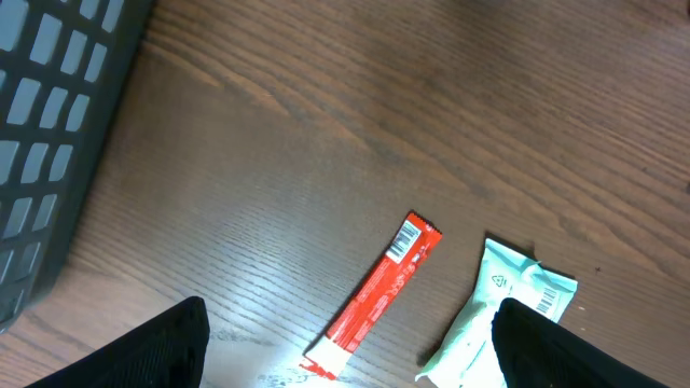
range to pixel <294, 15> ... 0.285 meters
distance camera to pixel <470, 96> ... 0.287 meters
depth reading for pixel <397, 136> ... 0.288 meters
pixel <472, 140> distance from lens ... 0.288 meters
pixel <592, 244> camera depth ... 0.291 meters
